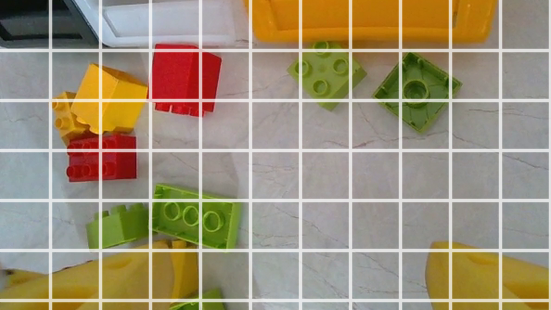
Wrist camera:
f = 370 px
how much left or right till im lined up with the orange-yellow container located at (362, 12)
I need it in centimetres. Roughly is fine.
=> right by 3
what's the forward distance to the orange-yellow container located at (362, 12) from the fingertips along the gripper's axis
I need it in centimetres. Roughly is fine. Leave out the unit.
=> 12
